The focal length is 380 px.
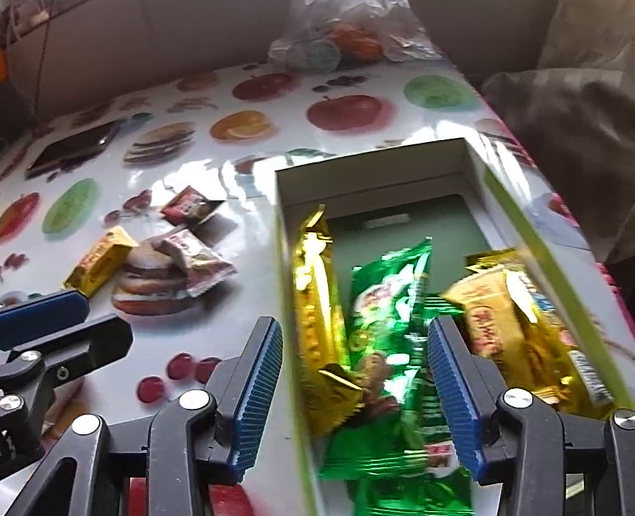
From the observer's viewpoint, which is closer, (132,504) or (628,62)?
(132,504)

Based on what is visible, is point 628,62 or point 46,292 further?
point 628,62

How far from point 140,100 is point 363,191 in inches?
18.12

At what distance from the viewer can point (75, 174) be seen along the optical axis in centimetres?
41.0

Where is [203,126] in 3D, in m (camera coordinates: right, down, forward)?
(-0.139, -0.154, 0.421)

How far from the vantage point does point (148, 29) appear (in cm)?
52.5

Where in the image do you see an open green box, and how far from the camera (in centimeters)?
[292,301], 20.3 centimeters

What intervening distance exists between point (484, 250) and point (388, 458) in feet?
0.49

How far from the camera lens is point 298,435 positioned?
14.9 centimetres

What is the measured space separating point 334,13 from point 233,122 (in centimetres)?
19.1

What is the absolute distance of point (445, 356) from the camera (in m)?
0.10

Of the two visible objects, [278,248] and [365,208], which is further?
[365,208]

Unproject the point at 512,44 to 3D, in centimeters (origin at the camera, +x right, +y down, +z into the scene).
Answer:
(34.2, -37.5, 53.3)

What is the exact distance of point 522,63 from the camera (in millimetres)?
553

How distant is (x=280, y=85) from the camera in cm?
46.7

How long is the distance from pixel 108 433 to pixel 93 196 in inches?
14.54

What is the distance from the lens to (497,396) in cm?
7.6

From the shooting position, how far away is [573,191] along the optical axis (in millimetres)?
471
